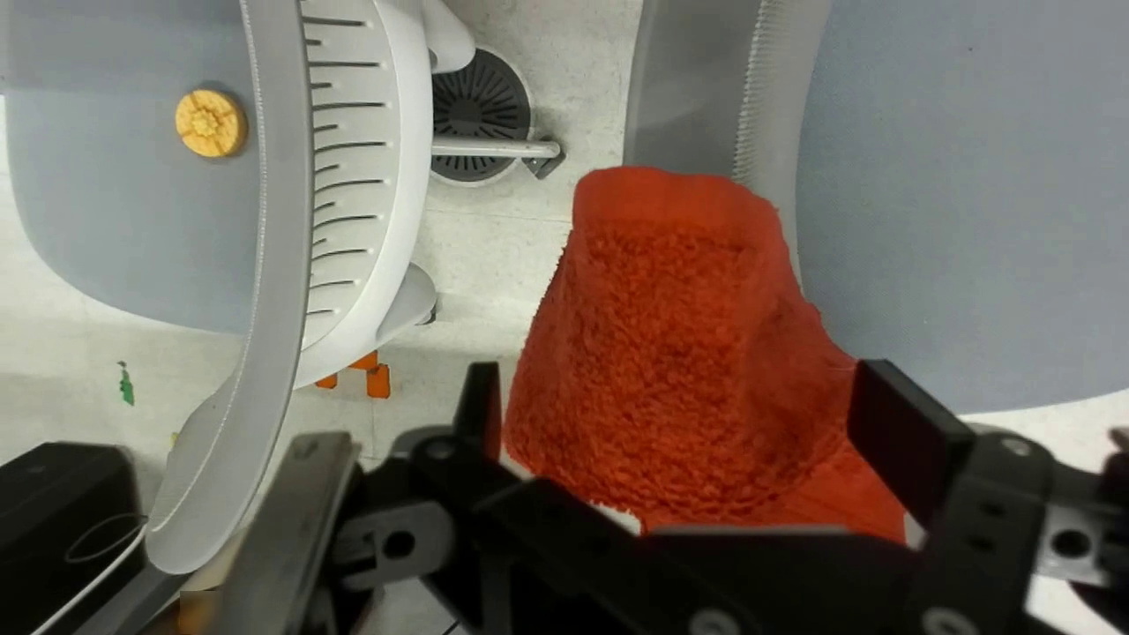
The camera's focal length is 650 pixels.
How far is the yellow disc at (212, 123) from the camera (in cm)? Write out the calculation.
Real size ≈ 7.5 cm
Edge pixels: (175, 123), (246, 123)
Apparent size = 246 - 175 = 71 px
Depth = focal length * real size / apparent size = 650 * 7.5 / 71 = 68.7 cm
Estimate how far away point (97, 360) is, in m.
1.32
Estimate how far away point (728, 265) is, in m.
0.17
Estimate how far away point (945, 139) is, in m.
0.58
